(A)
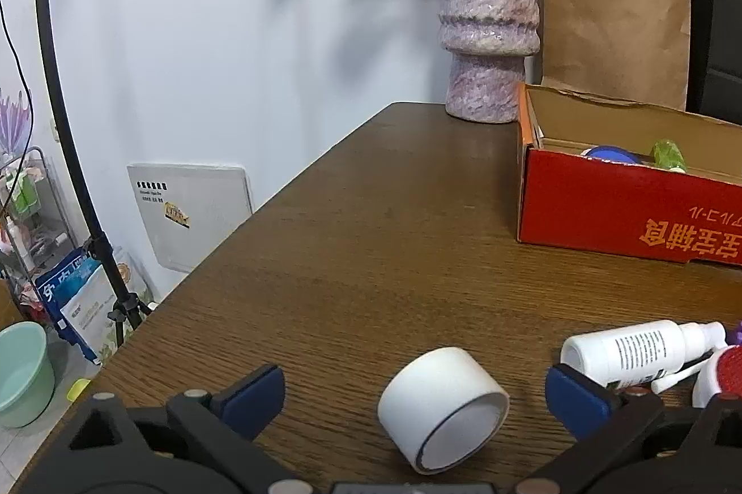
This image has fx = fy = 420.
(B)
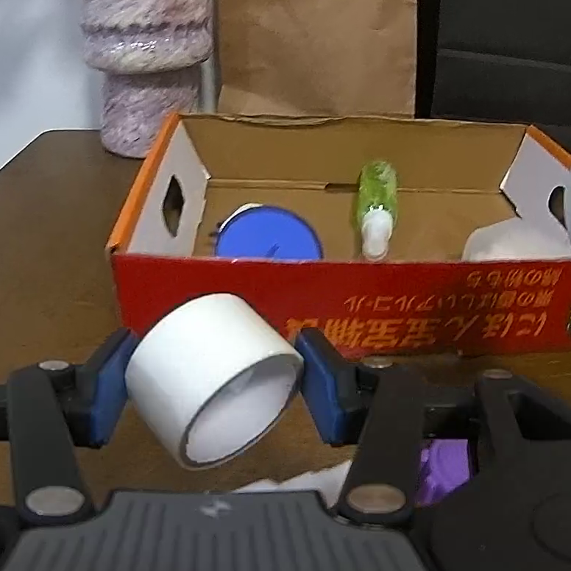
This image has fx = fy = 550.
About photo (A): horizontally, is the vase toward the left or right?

right

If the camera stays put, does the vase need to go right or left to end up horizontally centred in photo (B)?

right

